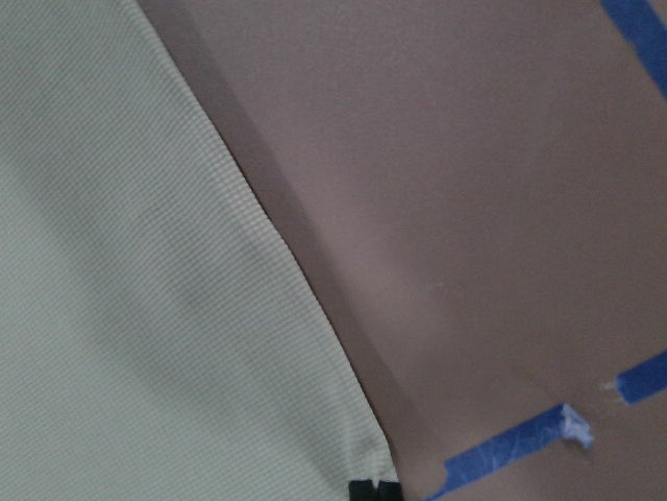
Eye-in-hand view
The point at (361, 116) lies at roughly 16 cm from the camera.
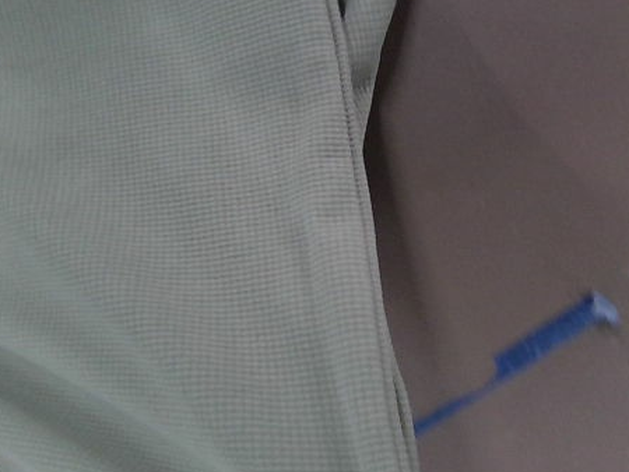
The point at (85, 97) lies at roughly 25 cm from the camera.
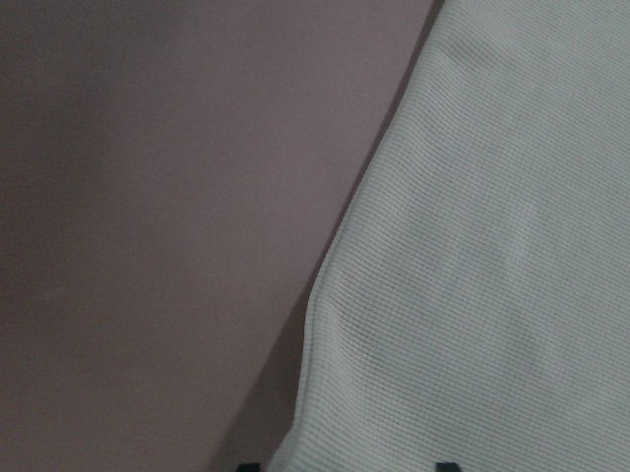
The point at (175, 290) lies at roughly 16 cm from the camera.
